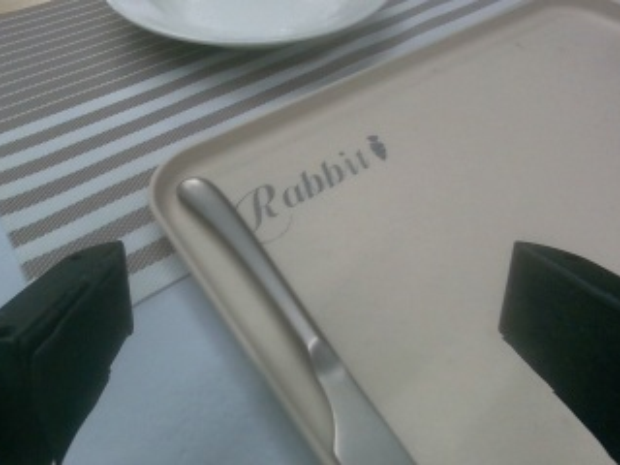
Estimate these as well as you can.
**Question:** Between the tray at (483, 146) and the spot at pixel (117, 427), which is at greater depth?
**Answer:** the tray at (483, 146)

**Question:** Need to know the nearer one: the spot at pixel (487, 322) or the spot at pixel (320, 80).
**Answer:** the spot at pixel (487, 322)

**Question:** The spot at pixel (99, 159) — depth?
**Answer:** 223 mm

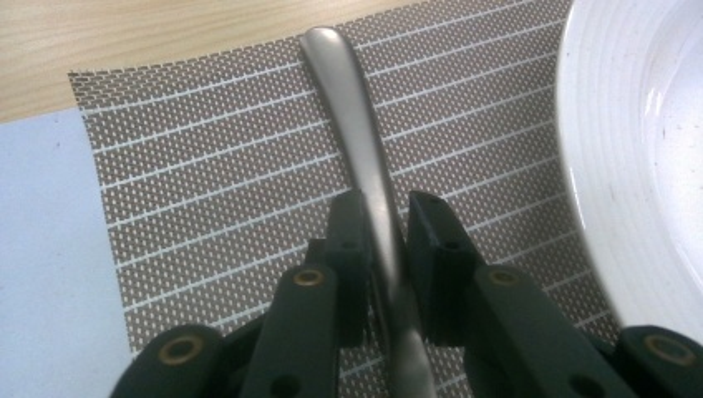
**Question:** Between the spot at pixel (478, 334) and the striped mat at (206, 181), which is at greater depth?
**Answer:** the striped mat at (206, 181)

**Question:** Need to know the nearer one: the spot at pixel (620, 163) or the spot at pixel (408, 166).
**Answer:** the spot at pixel (620, 163)

**Question:** The metal handle at (365, 156) — depth?
**Answer:** 100 mm

